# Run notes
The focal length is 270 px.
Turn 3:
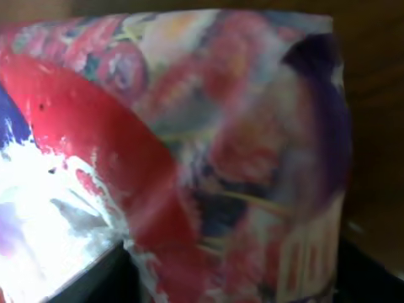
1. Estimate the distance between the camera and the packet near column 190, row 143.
5.7 centimeters.
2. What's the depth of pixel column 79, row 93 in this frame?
6.6 centimeters.
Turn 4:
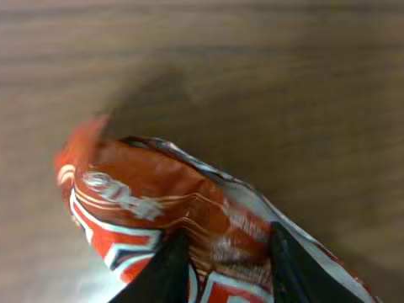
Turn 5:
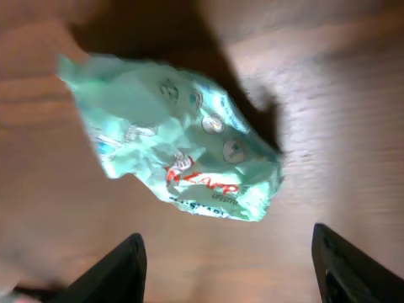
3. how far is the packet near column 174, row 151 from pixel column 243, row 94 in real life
4.0 centimeters.
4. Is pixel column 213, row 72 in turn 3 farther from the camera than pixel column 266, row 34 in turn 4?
No.
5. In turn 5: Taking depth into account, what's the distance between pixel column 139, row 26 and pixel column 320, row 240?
10.4 centimeters.
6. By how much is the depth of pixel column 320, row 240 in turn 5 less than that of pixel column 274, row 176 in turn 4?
2.3 centimeters.
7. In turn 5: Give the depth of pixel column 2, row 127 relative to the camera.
19.4 centimeters.
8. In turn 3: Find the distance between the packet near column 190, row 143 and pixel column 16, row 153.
5.7 centimeters.
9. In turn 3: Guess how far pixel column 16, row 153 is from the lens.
8.2 centimeters.
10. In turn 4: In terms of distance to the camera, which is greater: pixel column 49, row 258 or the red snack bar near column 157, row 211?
Pixel column 49, row 258.
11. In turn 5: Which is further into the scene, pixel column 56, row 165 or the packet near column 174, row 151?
Pixel column 56, row 165.
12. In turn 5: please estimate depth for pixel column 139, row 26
11.3 centimeters.
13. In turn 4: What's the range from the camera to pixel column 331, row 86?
10.0 centimeters.
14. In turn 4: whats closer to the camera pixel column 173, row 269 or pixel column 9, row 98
Pixel column 173, row 269.
